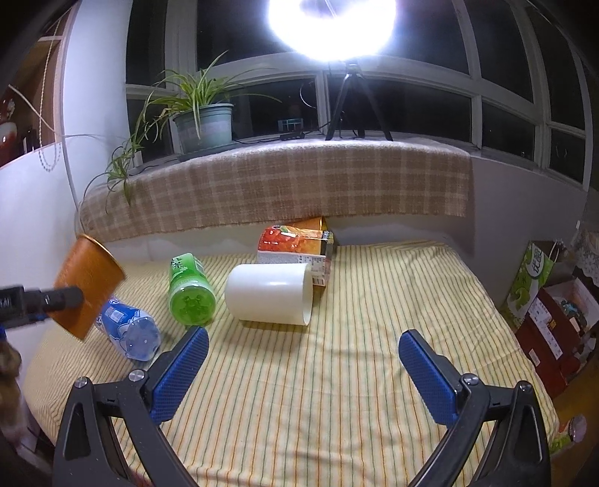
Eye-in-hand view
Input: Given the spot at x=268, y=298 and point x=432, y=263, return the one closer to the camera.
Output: the spot at x=268, y=298
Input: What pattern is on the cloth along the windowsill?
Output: It has a plaid pattern of crossing bands.
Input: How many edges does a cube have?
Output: Twelve edges
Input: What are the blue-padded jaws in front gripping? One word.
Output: Nothing
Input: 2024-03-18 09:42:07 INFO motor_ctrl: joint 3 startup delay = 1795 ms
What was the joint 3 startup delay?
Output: 1795 ms
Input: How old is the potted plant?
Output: Can't tell from the photo.
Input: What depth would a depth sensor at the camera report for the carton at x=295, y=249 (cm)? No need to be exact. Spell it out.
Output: thirty centimetres
